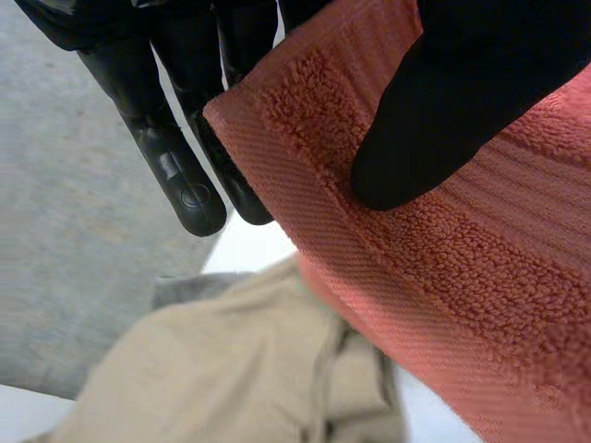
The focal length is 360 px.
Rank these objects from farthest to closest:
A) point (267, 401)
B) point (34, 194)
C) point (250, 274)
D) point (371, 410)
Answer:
point (34, 194) → point (250, 274) → point (267, 401) → point (371, 410)

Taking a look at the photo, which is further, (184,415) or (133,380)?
(133,380)

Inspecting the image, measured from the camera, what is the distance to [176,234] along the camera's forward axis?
0.58 metres

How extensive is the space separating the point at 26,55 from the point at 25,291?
32.3 centimetres

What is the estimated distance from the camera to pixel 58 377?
55.1 cm

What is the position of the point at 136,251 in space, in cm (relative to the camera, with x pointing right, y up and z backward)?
(-25.1, -4.2, -56.5)

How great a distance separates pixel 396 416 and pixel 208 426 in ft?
0.37

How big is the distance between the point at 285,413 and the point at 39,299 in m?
0.49

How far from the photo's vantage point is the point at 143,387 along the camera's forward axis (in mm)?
267

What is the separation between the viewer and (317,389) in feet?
0.63

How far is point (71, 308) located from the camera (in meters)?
0.54

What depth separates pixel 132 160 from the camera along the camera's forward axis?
54.2 centimetres

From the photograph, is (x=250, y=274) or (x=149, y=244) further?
(x=149, y=244)

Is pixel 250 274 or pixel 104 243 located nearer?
pixel 250 274

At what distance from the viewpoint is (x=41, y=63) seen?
1.575 ft

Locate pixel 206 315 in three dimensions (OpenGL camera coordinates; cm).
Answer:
(-6.5, -6.5, -26.0)

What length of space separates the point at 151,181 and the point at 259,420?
1.457 feet

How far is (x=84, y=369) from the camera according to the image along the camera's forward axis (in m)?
0.56

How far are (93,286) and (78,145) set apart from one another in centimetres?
21.1

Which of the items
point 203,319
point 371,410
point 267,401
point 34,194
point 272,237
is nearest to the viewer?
point 371,410

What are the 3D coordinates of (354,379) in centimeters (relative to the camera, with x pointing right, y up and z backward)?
(2.9, -7.8, -18.1)

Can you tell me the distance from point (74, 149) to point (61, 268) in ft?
0.57

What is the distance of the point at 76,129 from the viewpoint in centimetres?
50.7
